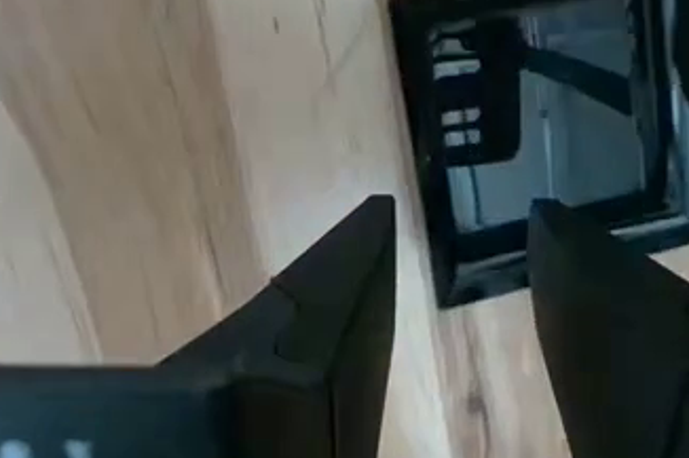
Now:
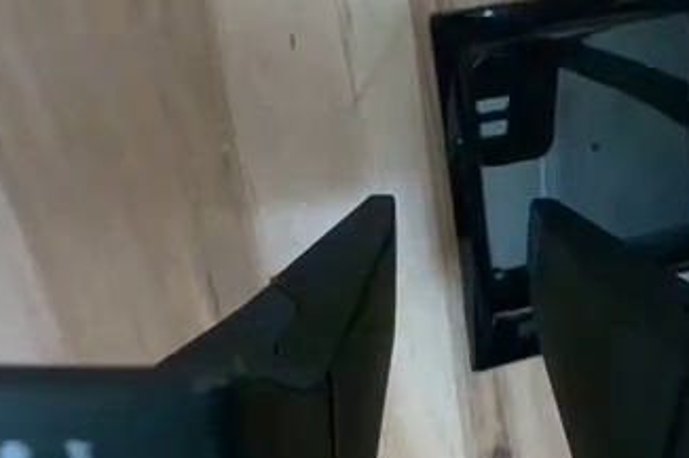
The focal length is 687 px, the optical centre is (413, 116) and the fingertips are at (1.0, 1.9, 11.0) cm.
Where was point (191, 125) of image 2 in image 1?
[191, 101]
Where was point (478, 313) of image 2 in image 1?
[446, 266]
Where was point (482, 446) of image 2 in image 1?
[457, 395]
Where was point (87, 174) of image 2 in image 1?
[106, 147]
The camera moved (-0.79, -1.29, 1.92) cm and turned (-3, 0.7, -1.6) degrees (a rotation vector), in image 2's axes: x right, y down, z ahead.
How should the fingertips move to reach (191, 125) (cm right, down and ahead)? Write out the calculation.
Same point in image 1: (191, 101)
Lens distortion: small
Corrected for the turn = (191, 101) rotated by (3, -0.7, 1.6) degrees = (182, 58)
Shift in y = 58 - 125 = -67 px
Pixels from centre = 58 - 116 = -58 px
Depth = (focal length * move down - pixels from centre * move ahead) / shift = (687 * (-1.29) - (-58) * 1.92) / (-67) = (-886.23 - (-111.36)) / (-67) = -774.87 / (-67) = 11.6 cm
Right of the camera = (x - centre x) * depth / focal length = (191 - 413) * 11.6 / 687 = -3.7 cm
Down from the camera = (y - centre y) * depth / focal length = (125 - 116) * 11.6 / 687 = 0.2 cm
Offset = (right, down, depth) - fingertips = (-3.7, 0.2, 11.6) - (1.0, 1.9, 11.0) = (-4.7, -1.7, 0.6) cm
If I closed now, would that point be between the fingertips? maybe
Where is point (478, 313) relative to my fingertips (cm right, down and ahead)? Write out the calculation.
Same point in image 1: (446, 266)
Lens distortion: small
Corrected for the turn = (446, 266) rotated by (3, -0.7, 1.6) degrees = (434, 229)
Shift in y = 229 - 313 = -84 px
Pixels from centre = 229 - 116 = 113 px
Depth = (focal length * move down - pixels from centre * move ahead) / shift = (687 * (-1.29) - 113 * 1.92) / (-84) = (-886.23 - 216.96) / (-84) = -1103.19 / (-84) = 13.1 cm
Right of the camera = (x - centre x) * depth / focal length = (478 - 413) * 13.1 / 687 = 1.2 cm
Down from the camera = (y - centre y) * depth / focal length = (313 - 116) * 13.1 / 687 = 3.8 cm
Offset = (right, down, depth) - fingertips = (1.2, 3.8, 13.1) - (1.0, 1.9, 11.0) = (0.2, 1.9, 2.1) cm
If I closed now, would that point be between the fingertips? no
